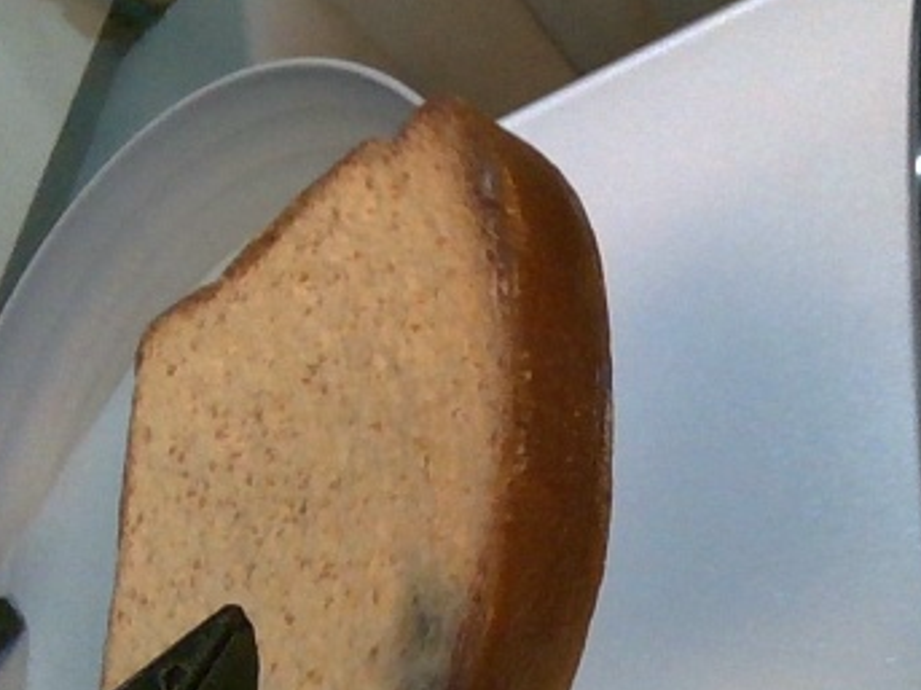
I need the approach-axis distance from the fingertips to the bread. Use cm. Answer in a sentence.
For the fingertips to be even with the bread, the arm must advance 5.5 cm.
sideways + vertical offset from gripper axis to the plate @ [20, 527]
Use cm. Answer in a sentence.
The sideways and vertical offset from the gripper's axis to the plate @ [20, 527] is 16.1 cm to the left and 9.5 cm down.
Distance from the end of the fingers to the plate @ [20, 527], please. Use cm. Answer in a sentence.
The straight-line distance between the gripper tips and the plate is 23.9 cm.
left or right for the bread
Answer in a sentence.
The bread lies to the gripper's left.
